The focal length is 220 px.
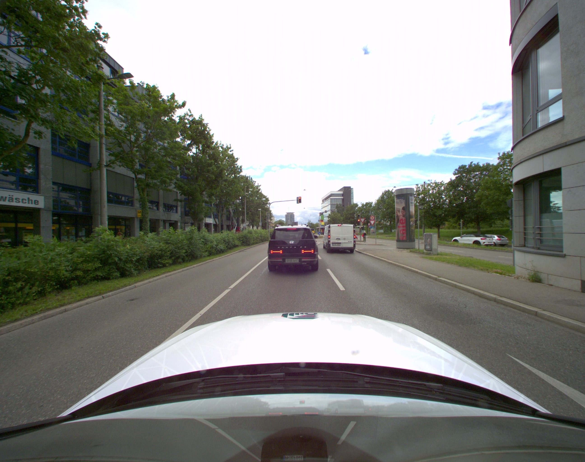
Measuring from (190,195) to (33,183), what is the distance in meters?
10.4

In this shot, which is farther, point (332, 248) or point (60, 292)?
point (332, 248)

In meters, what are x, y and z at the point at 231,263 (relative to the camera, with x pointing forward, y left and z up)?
(11.05, 3.27, -1.66)

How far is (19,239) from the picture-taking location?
14189 millimetres

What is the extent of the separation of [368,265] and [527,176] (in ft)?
18.3

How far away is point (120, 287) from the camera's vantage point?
242 inches

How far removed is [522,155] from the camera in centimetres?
615

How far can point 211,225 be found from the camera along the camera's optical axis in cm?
3946

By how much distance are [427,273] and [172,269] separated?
9585mm

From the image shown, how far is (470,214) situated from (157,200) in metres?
44.7

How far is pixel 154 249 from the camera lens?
28.4 ft

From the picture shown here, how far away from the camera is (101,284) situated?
6.10 m

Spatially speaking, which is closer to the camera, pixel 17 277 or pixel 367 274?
pixel 17 277

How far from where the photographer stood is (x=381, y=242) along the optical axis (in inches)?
1238

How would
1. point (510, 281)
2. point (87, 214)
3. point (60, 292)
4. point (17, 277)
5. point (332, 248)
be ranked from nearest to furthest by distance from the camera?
point (17, 277), point (60, 292), point (510, 281), point (332, 248), point (87, 214)

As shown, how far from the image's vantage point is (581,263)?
472 centimetres

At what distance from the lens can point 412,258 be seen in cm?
1078

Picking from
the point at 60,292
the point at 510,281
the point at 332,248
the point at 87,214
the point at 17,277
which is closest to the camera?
the point at 17,277

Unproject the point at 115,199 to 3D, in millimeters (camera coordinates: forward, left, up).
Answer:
(18680, 15488, 2499)

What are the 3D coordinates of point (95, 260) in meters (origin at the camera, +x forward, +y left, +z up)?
(6.33, 5.81, -0.89)

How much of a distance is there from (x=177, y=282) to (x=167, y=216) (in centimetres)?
2244

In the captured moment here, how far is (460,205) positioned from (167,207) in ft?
151

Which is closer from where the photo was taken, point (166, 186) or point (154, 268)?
point (154, 268)
